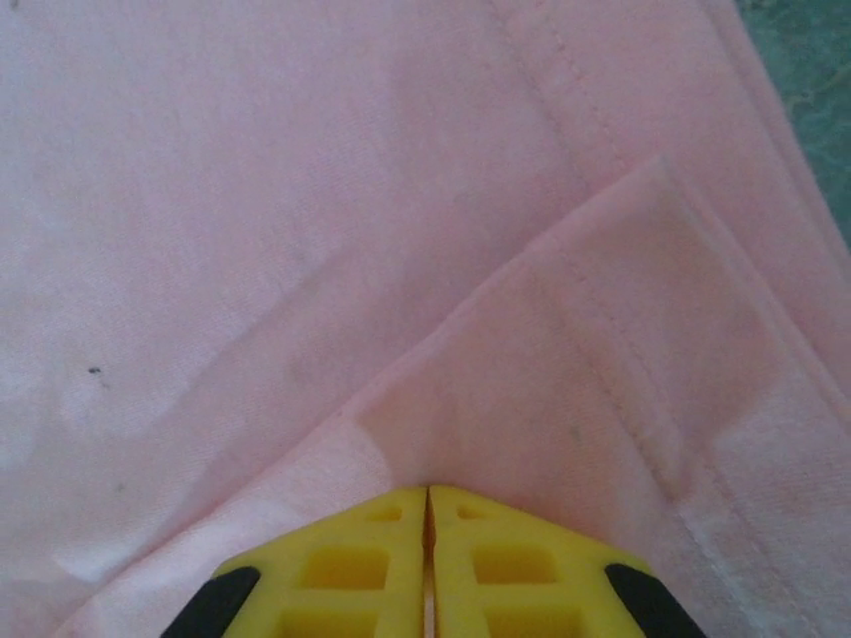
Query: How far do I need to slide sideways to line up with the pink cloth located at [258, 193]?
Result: From here, 0.033 meters to the left.
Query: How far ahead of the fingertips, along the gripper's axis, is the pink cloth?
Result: Around 0.028 meters to go.
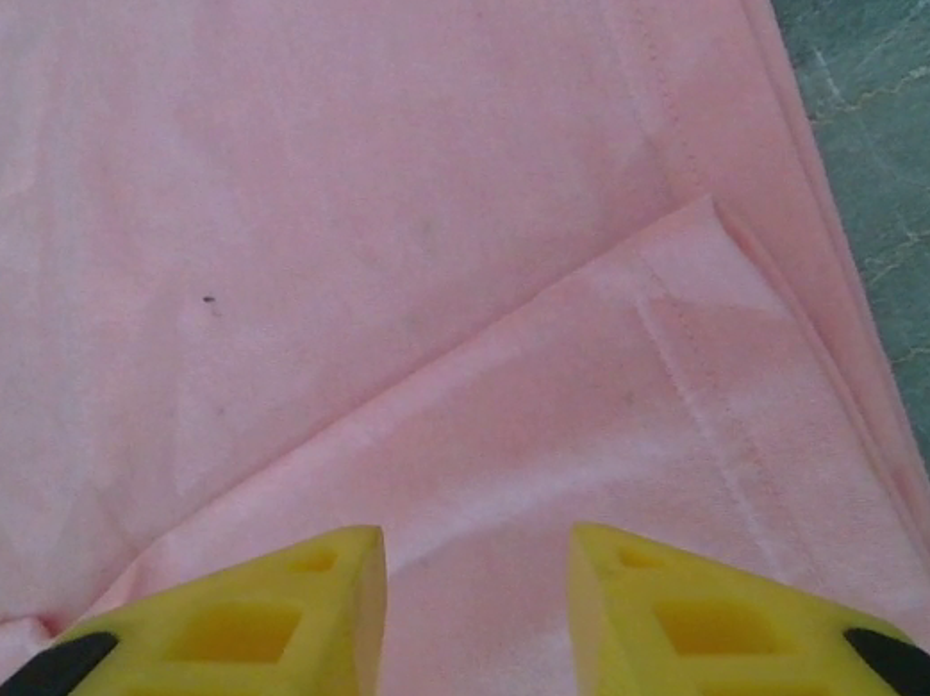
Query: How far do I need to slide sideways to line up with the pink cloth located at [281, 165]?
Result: From here, 0.045 meters to the left.
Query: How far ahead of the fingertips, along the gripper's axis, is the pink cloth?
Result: Around 0.089 meters to go.
